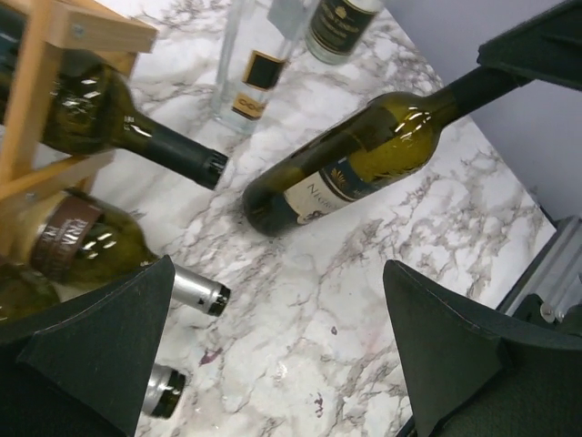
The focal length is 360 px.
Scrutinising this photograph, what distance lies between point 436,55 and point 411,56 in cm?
7.0

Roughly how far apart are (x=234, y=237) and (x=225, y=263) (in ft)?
0.109

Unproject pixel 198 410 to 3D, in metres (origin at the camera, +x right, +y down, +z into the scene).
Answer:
(-0.096, 0.188, 0.355)

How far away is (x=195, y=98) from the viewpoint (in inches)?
18.04

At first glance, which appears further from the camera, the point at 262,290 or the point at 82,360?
the point at 262,290

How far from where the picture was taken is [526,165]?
2.133 ft

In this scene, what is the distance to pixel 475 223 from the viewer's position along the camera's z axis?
1.846 feet

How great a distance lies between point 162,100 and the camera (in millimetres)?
442

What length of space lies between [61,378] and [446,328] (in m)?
0.091

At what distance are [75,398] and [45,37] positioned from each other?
181 mm

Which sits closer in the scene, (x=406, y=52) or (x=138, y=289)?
(x=138, y=289)

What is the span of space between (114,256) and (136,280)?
182 mm

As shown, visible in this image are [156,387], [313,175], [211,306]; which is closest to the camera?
[156,387]

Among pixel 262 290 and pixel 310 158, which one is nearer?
pixel 310 158

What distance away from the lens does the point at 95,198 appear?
28.5 centimetres

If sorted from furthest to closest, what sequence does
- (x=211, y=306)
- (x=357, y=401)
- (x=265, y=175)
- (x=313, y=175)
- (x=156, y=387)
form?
(x=357, y=401) > (x=265, y=175) > (x=313, y=175) > (x=211, y=306) > (x=156, y=387)

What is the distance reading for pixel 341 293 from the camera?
0.447 m

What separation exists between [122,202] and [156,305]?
29.6 centimetres

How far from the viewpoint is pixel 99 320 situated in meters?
0.094

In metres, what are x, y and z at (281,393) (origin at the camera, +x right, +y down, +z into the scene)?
(-0.014, 0.186, 0.387)

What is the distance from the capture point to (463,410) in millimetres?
80

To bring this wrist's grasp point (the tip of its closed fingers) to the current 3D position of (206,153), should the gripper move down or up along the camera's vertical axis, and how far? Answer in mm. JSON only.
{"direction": "up", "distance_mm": 70}

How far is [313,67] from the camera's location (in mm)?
544

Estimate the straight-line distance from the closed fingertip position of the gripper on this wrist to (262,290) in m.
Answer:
0.273

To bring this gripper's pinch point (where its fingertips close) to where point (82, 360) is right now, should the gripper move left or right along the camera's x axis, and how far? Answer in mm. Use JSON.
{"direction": "left", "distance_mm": 45}

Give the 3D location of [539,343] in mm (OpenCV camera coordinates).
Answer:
(44, 22, 64)

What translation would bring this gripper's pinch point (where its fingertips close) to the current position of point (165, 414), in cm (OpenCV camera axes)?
(-6.9, 9.5, 6.0)
